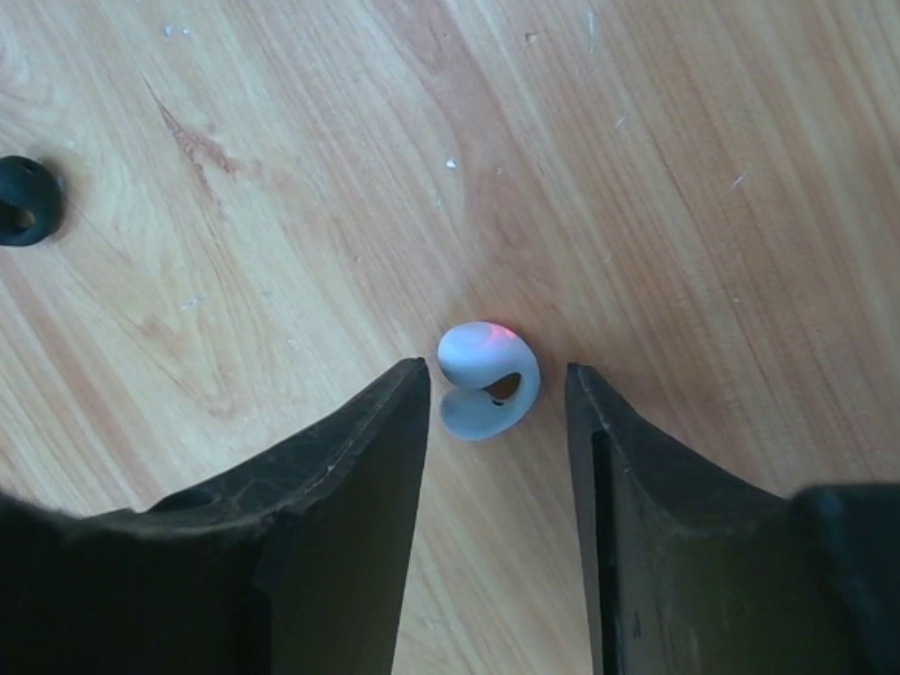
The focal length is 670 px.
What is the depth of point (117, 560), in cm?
4.5
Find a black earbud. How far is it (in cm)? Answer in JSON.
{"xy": [2, 207], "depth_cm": 16.9}
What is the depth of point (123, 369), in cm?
18.4
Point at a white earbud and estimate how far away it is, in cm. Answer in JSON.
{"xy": [488, 355], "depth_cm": 14.8}
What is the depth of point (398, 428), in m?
0.118
